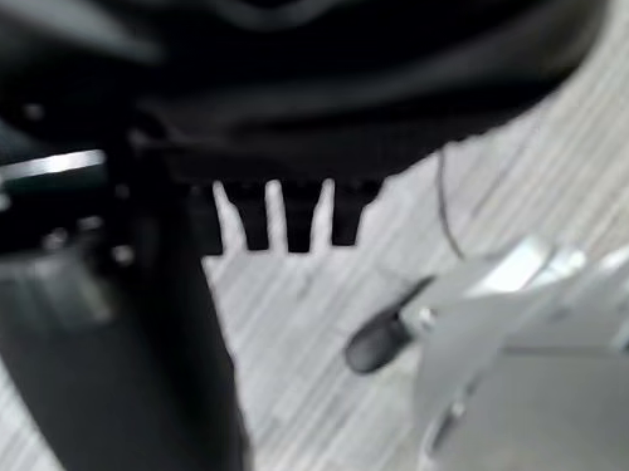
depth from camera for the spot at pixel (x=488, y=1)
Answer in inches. 2.1 inches
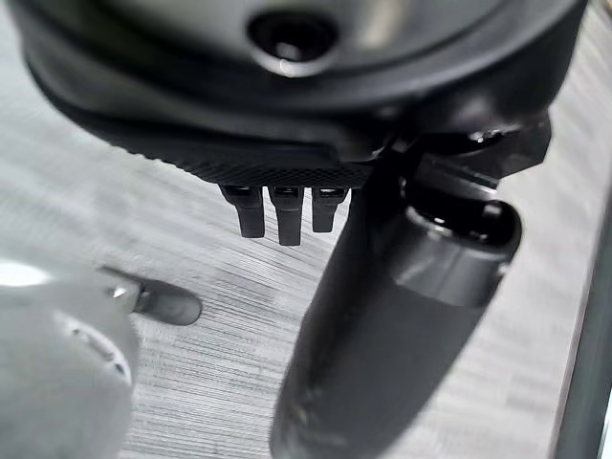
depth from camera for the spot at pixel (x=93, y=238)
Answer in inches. 18.6 inches
